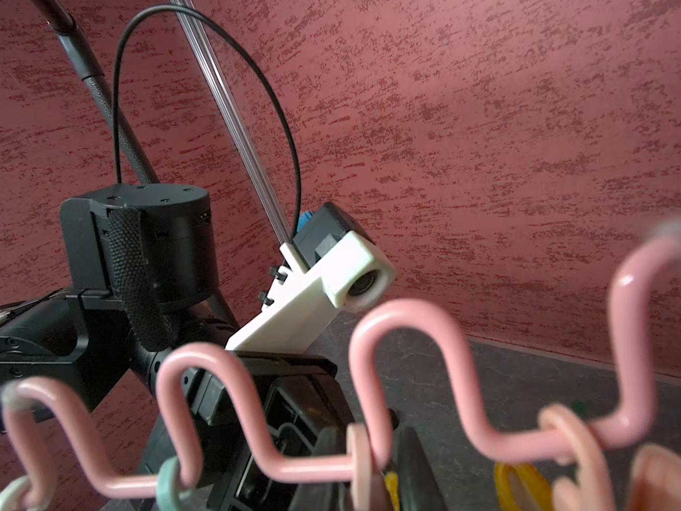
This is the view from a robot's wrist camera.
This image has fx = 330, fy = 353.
Figure out the distance from the fingertips to the pink clothespin seen at (364, 462).
A. 3.0 inches
B. 1.2 inches
C. 0.7 inches
D. 1.9 inches
C
